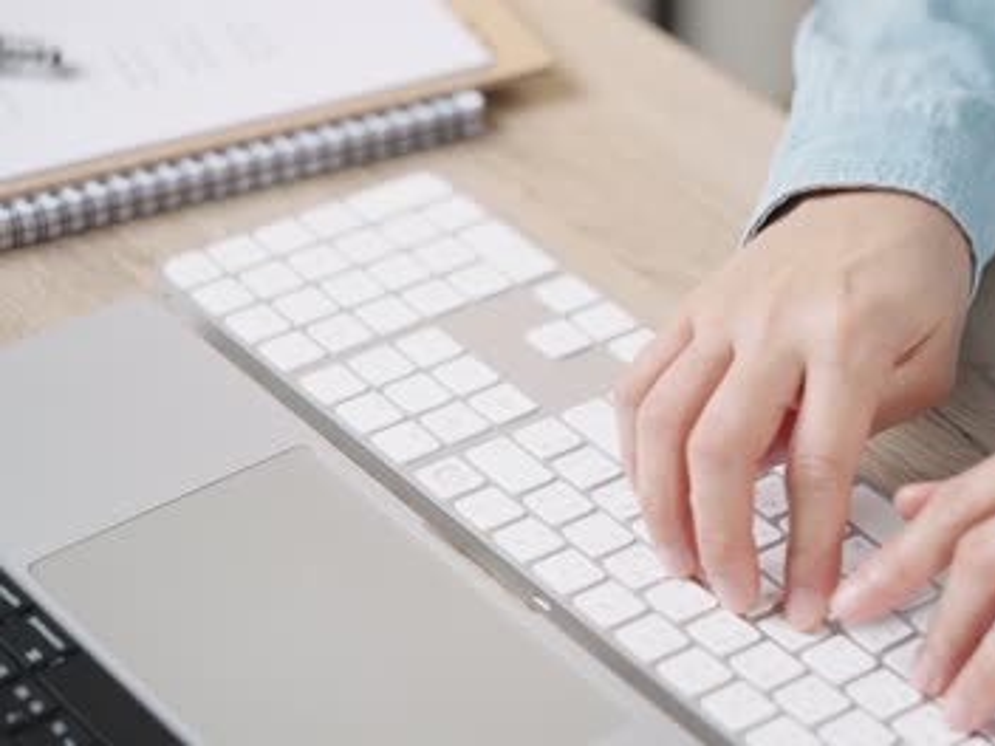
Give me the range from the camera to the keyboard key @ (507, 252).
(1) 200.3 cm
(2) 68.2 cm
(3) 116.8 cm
(3)
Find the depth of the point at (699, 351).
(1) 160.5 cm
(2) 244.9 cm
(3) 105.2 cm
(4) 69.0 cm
(3)
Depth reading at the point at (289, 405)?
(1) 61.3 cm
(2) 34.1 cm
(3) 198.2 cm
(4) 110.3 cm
(4)
